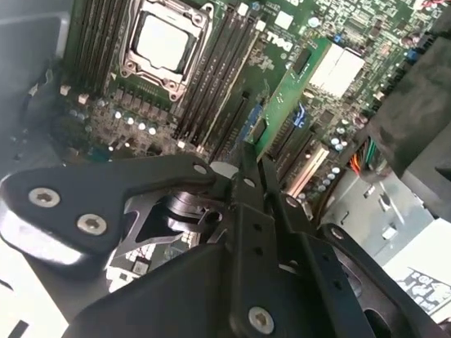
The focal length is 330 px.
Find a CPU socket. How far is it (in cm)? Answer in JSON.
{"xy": [167, 33], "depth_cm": 30.8}
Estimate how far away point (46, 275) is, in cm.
7.0
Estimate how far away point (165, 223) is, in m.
0.112
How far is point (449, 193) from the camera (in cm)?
21.3
